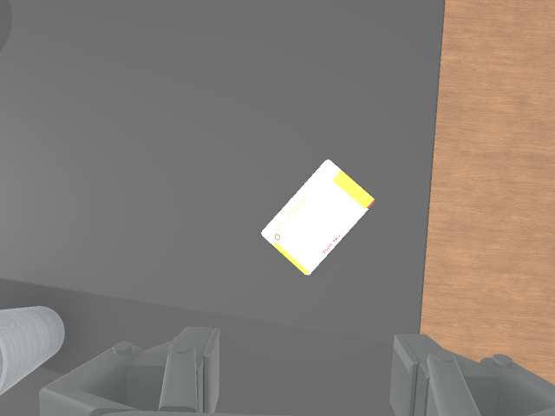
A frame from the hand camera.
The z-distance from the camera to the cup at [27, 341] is 291 mm.
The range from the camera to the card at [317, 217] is 338 mm.
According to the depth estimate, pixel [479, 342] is 1063 mm from the camera.
